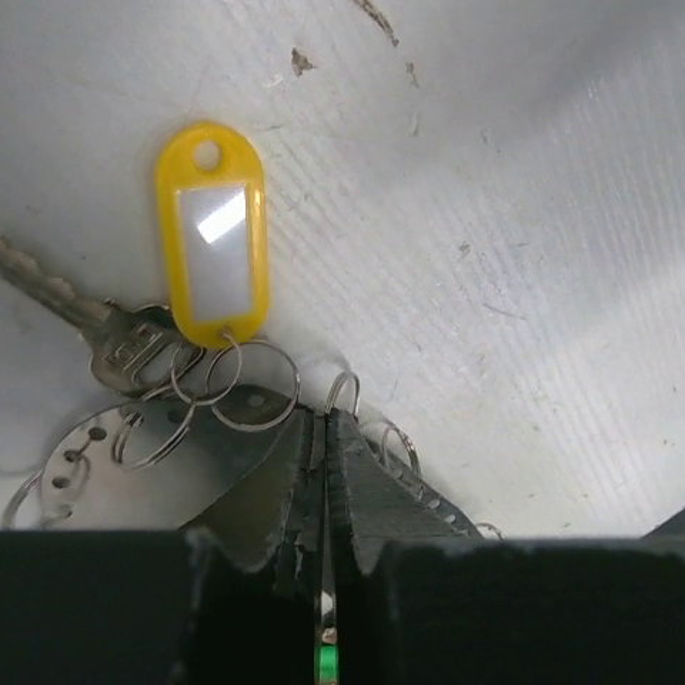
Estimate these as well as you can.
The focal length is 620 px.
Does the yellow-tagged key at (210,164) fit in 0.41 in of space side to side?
nope
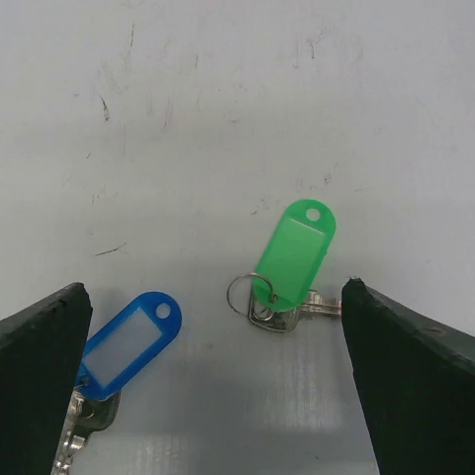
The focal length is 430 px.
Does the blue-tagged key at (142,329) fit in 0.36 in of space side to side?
nope
